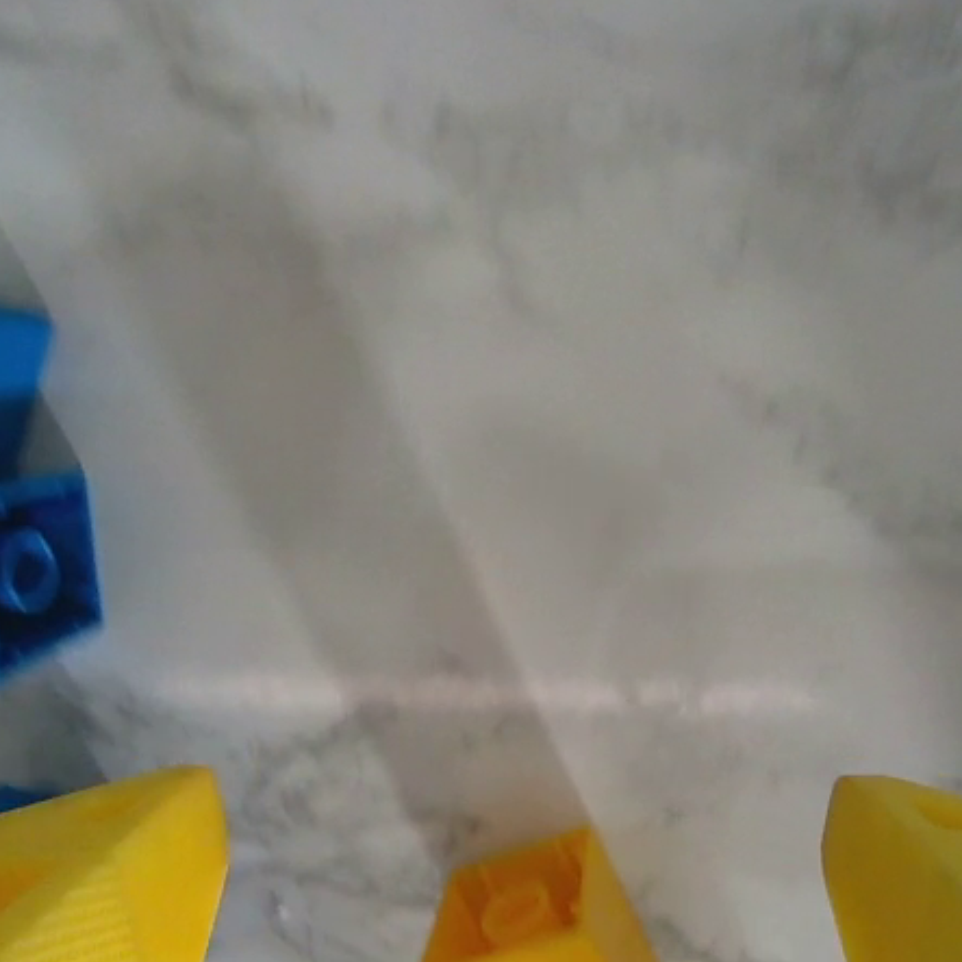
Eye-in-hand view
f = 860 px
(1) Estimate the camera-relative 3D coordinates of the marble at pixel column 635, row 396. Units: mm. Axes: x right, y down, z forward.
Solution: (20, -16, 151)
